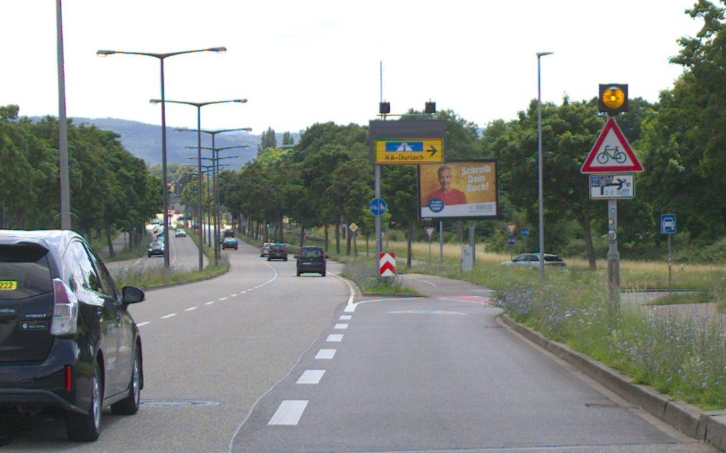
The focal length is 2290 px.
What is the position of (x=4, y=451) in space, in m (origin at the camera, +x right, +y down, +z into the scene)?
(-2.47, 1.54, 15.72)

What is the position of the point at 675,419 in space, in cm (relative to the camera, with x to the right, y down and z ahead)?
(266, 164, 1949)

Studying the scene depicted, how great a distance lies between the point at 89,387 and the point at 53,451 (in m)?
0.80

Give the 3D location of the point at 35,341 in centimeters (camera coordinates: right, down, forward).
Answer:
(-221, 77, 1537)

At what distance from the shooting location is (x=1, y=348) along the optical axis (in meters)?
15.3

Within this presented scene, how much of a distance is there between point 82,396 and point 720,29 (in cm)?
6399

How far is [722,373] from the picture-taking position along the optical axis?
18.6 meters

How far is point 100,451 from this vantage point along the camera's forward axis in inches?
629

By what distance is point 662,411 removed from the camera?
67.3 ft

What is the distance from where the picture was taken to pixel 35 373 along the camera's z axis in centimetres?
1537

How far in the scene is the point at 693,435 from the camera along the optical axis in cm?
1801

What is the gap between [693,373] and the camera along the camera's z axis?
20957mm

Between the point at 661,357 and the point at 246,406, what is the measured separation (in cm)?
439

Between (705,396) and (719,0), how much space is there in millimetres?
60161

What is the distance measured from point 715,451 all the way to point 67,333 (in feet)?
15.5

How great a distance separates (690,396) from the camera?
19.9 m

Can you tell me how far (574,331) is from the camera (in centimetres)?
3496

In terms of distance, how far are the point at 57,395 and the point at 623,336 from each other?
46.3ft
